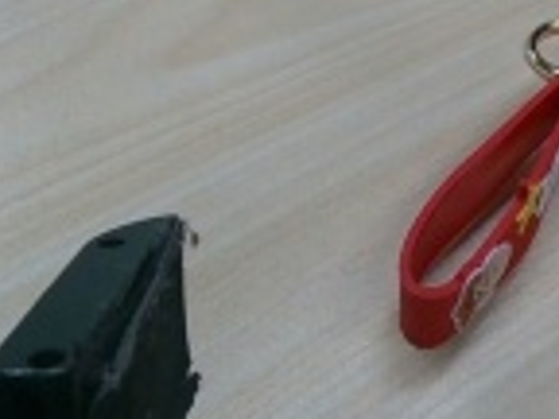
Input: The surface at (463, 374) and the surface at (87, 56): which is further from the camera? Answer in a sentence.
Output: I'd go with the surface at (87, 56).
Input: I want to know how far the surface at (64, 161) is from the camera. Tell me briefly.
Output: Maybe 17.6 centimeters.
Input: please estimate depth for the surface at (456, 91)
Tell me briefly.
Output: Depth: 19.1 centimeters.
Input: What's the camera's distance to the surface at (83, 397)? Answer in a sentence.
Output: I'd estimate 6.9 centimeters.
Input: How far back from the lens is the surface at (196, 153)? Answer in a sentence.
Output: It's 17.7 centimeters away.
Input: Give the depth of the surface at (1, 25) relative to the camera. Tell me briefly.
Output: About 20.4 centimeters from the camera.
